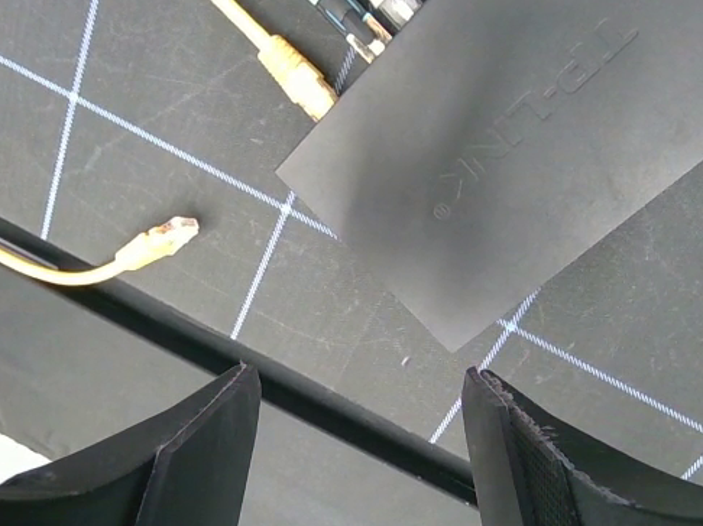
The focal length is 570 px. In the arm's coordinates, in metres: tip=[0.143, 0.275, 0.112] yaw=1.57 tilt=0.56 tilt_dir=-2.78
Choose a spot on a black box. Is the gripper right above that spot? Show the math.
Black box: at (556, 139)
Going straight down, the gripper lands at: (404, 292)
Error right in the image ≈ 0.049 m
Error up in the image ≈ 0.058 m
Image right, in the arm's axes = (cos(yaw), sin(yaw)) = (cos(1.57), sin(1.57)) = (0.001, 1.000)
Image up, in the arm's axes = (-sin(yaw), cos(yaw)) = (-1.000, 0.001)
Move = error right × image right + error up × image up = 0.049 × (0.001, 1.000) + 0.058 × (-1.000, 0.001) = (-0.058, 0.049) m
Goal = tip + move = (0.143, 0.275) + (-0.058, 0.049) = (0.085, 0.324) m
Length of the move = √((-0.058)² + 0.049²) = 0.076 m
Lined up (within 0.02 m)? 0.076 ≥ 0.02, so no
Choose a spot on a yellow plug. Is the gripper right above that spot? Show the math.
Yellow plug: at (298, 93)
Going straight down, the gripper lands at: (404, 292)
Error right in the image ≈ -0.042 m
Error up in the image ≈ 0.072 m
Image right, in the arm's axes = (cos(yaw), sin(yaw)) = (cos(1.57), sin(1.57)) = (0.001, 1.000)
Image up, in the arm's axes = (-sin(yaw), cos(yaw)) = (-1.000, 0.001)
Move = error right × image right + error up × image up = -0.042 × (0.001, 1.000) + 0.072 × (-1.000, 0.001) = (-0.072, -0.042) m
Goal = tip + move = (0.143, 0.275) + (-0.072, -0.042) = (0.071, 0.233) m
Length of the move = √((-0.072)² + (-0.042)²) = 0.083 m
Lined up (within 0.02 m)? 0.083 ≥ 0.02, so no
